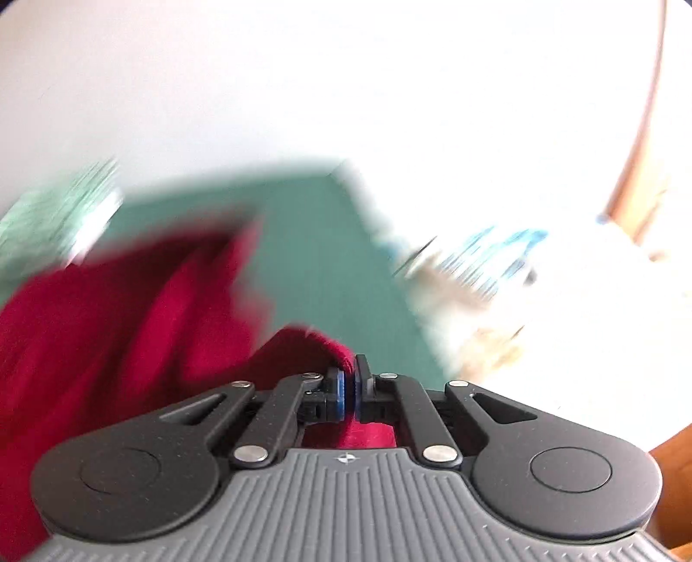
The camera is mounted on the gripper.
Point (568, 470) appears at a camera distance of 46 millimetres.
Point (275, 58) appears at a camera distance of 411 millimetres.
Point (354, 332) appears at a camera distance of 362 millimetres.
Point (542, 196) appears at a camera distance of 710 millimetres.
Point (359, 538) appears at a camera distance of 38 millimetres.
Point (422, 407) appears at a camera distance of 77 millimetres.
